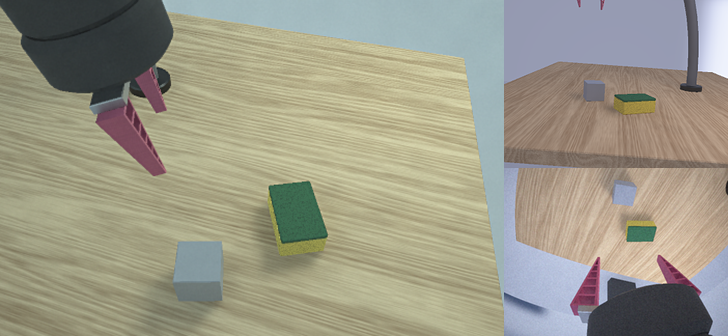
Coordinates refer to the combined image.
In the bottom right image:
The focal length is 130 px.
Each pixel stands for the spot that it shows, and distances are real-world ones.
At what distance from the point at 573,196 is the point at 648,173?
0.239 m

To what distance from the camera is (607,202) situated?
37.2 cm

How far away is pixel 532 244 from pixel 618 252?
39.2cm

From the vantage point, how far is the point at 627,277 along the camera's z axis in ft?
7.405

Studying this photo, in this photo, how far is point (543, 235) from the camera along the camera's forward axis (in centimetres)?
44.4

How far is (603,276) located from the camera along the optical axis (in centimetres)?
219.2

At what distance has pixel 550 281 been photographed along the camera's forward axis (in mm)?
2319

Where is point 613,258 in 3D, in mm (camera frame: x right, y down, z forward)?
(-10, 30, 560)

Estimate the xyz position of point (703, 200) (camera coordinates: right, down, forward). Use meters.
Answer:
(0.333, -0.185, 0.367)

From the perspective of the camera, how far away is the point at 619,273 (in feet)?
2.113

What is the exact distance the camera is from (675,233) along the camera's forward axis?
0.477 metres

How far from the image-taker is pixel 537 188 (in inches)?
12.16
